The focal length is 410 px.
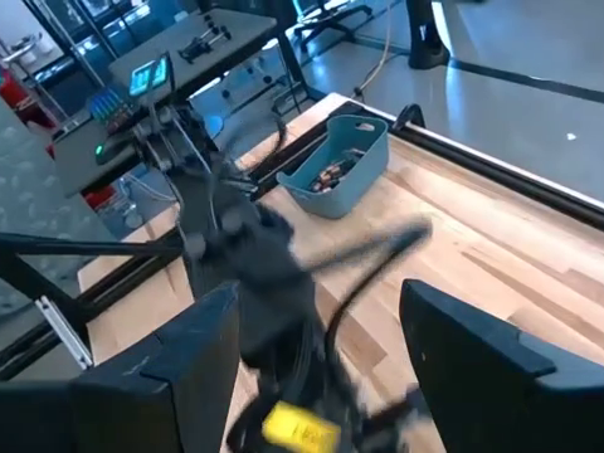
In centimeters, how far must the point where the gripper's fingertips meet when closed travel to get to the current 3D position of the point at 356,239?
59.1

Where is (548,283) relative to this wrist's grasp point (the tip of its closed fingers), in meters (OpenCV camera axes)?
(0.305, 0.054, 0.416)

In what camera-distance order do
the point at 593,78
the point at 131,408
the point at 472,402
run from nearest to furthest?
the point at 131,408, the point at 472,402, the point at 593,78

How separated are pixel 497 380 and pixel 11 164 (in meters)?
2.516

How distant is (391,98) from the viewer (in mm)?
2535

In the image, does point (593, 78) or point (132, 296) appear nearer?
point (132, 296)

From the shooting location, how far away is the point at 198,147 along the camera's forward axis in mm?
478

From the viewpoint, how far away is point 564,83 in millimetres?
2051

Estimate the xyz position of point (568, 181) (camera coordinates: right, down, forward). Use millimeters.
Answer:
(1063, -179, 1656)

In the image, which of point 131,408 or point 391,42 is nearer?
point 131,408

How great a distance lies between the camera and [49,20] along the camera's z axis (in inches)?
98.58

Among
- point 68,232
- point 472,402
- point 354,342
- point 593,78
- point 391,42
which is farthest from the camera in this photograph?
point 391,42

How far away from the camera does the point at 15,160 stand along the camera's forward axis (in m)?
2.036

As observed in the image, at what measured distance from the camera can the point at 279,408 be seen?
21.9cm

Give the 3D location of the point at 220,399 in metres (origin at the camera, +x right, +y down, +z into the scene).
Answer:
(-0.017, 0.036, 0.083)

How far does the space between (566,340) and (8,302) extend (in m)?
2.771

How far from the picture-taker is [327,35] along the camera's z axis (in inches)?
139.84

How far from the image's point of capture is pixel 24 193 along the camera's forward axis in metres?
2.120

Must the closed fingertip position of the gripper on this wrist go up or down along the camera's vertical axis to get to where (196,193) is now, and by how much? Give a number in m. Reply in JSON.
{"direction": "up", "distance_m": 0.048}

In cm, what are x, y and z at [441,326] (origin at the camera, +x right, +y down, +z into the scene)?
(2.8, 2.0, 8.4)

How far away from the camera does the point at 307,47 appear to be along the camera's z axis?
3.526 meters

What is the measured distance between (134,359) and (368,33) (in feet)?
11.775

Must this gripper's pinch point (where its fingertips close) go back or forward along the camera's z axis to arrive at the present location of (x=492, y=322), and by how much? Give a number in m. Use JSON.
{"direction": "back", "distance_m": 0.029}

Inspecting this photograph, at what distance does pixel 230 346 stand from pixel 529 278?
54.8 centimetres

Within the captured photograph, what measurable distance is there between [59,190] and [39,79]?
0.798 m

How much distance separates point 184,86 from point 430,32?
197.7 cm

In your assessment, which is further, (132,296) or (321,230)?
(132,296)
